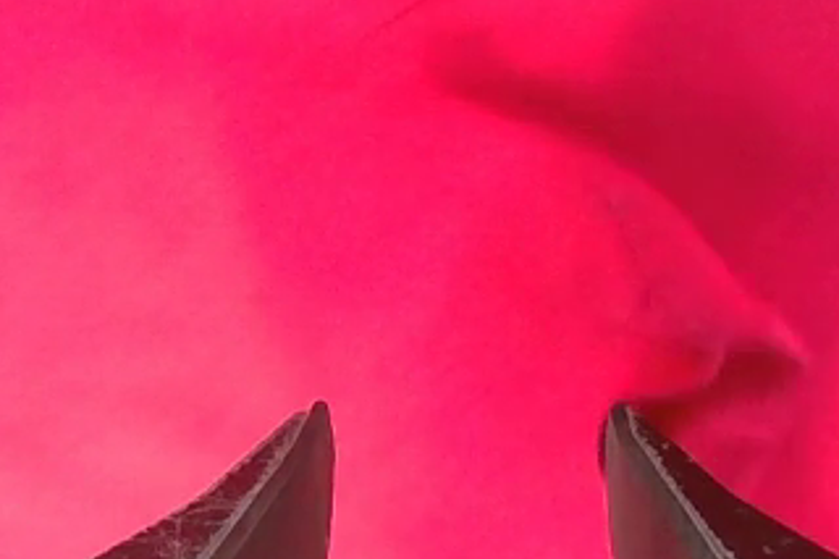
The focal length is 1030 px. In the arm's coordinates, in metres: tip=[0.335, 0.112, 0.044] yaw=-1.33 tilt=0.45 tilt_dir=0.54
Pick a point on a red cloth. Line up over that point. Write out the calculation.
Red cloth: at (787, 56)
Spot straight below the gripper: (492, 339)
Offset right in the image ≈ 0.043 m
Offset up in the image ≈ 0.050 m
Image right, in the arm's axes = (cos(yaw), sin(yaw)) = (cos(-1.33), sin(-1.33)) = (0.238, -0.971)
Image up, in the arm's axes = (-sin(yaw), cos(yaw)) = (0.971, 0.238)
Move = offset right × image right + offset up × image up = 0.043 × (0.238, -0.971) + 0.050 × (0.971, 0.238) = (0.059, -0.030) m
Target = tip + move = (0.335, 0.112) + (0.059, -0.030) = (0.394, 0.082) m
Distance to move = √(0.059² + (-0.030)²) = 0.066 m
Lined up before the move (within 0.02 m)? 0.066 ≥ 0.02, so no
